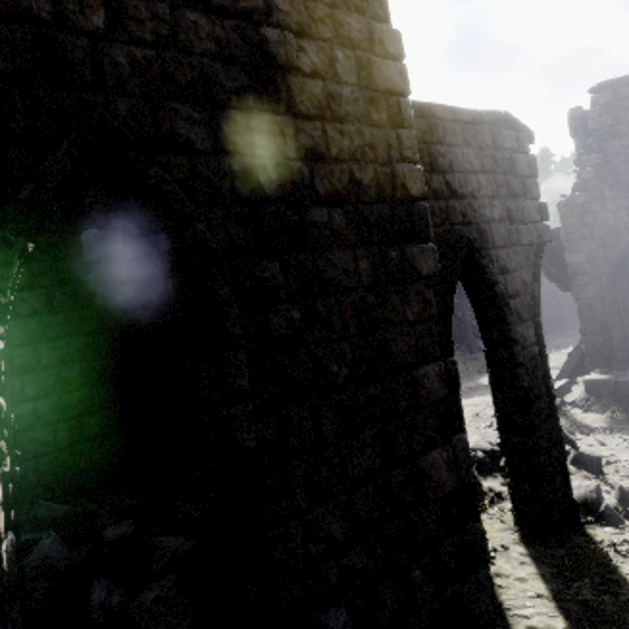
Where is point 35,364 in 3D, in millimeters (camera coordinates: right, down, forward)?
(-4277, 770, 9138)

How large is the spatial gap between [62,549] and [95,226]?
4.58 metres

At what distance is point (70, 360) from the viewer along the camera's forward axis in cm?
957

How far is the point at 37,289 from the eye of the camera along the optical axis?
9.14 m

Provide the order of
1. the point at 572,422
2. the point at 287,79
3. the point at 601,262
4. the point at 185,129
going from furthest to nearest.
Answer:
the point at 601,262 > the point at 572,422 > the point at 287,79 > the point at 185,129

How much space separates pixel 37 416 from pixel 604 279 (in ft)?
67.2

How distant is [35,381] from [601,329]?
20538 mm

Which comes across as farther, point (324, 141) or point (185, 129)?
point (324, 141)

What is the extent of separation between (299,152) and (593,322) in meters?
21.1

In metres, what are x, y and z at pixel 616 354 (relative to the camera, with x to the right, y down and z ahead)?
(10.06, 1.05, 24.00)

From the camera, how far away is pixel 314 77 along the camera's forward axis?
18.9ft

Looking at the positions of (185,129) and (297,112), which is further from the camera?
(297,112)

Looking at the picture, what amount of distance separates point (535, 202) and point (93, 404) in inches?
337

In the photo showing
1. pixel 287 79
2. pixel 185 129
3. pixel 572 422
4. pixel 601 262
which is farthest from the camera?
pixel 601 262

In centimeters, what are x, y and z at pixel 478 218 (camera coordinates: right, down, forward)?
(253, -161, 1033)

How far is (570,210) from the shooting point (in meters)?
23.9

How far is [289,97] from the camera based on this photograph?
548 centimetres

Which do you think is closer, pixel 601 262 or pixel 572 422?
pixel 572 422

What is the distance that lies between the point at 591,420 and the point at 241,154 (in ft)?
58.0

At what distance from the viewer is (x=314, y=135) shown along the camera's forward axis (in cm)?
571

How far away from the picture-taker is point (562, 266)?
25.9 m

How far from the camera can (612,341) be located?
2398cm

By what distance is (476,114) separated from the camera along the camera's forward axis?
1053cm
